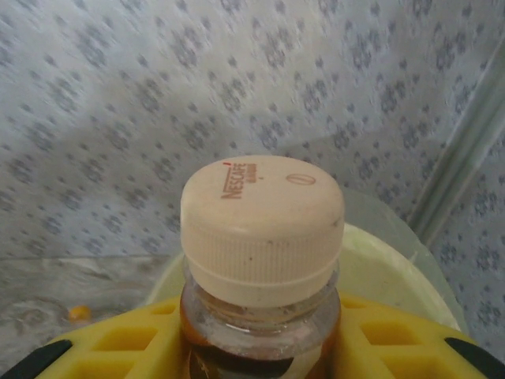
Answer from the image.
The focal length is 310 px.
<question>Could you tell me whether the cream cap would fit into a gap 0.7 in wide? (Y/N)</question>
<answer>N</answer>
